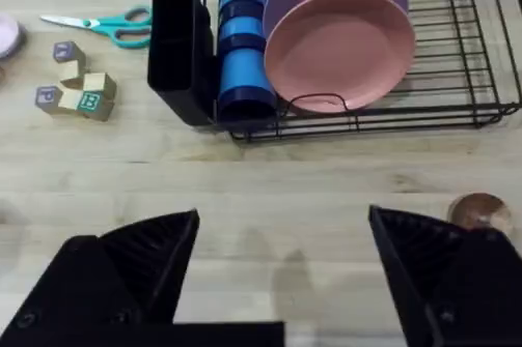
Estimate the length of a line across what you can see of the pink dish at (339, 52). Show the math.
Actual size: about 17.5 cm
Edge pixels: (265, 56), (413, 56)
Apparent size = 413 - 265 = 148 px
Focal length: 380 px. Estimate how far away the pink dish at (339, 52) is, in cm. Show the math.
Distance = focal length * actual size / apparent size = 380 * 17.5 / 148 = 44.9 cm
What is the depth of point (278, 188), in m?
0.513
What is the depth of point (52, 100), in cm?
54.3
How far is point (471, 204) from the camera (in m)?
0.469
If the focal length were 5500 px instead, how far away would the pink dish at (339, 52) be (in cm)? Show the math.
Distance = focal length * actual size / apparent size = 5500 * 17.5 / 148 = 650.3 cm
